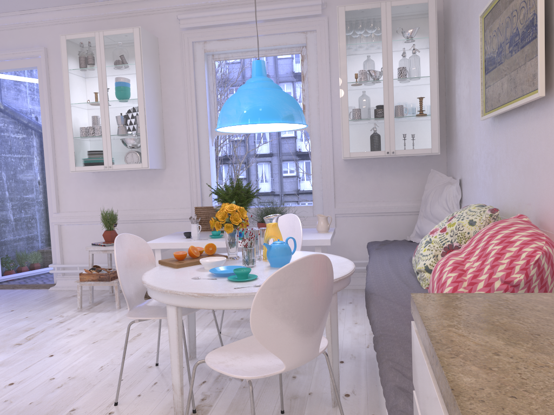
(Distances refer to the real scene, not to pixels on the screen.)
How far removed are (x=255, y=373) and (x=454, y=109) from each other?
10.3 feet

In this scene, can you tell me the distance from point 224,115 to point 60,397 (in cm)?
177

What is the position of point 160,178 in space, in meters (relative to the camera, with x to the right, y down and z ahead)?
(-1.19, -0.30, 4.91)

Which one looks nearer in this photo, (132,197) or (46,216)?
(132,197)

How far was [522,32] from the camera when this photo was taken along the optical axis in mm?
2145

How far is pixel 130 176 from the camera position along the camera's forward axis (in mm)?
4964

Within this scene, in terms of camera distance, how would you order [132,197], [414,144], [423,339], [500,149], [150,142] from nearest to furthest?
[423,339] → [500,149] → [414,144] → [150,142] → [132,197]

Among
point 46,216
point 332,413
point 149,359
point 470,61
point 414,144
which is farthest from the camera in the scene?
point 46,216

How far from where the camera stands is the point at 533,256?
5.80 ft

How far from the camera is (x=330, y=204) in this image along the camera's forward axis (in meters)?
4.63

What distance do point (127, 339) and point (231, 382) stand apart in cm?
62

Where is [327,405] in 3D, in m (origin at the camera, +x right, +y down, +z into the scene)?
(0.24, 0.96, 2.32)

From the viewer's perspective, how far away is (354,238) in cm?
462

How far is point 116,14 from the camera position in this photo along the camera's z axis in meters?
4.84

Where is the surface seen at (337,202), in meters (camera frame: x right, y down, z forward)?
(0.58, -0.05, 4.62)

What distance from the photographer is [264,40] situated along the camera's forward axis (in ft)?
15.3

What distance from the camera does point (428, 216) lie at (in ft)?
13.4

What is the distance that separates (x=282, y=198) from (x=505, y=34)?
5.85 metres

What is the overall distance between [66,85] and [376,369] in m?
3.80

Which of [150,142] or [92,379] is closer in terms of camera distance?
[92,379]

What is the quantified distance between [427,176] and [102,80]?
10.4 ft

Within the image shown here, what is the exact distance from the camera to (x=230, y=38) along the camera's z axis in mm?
4687
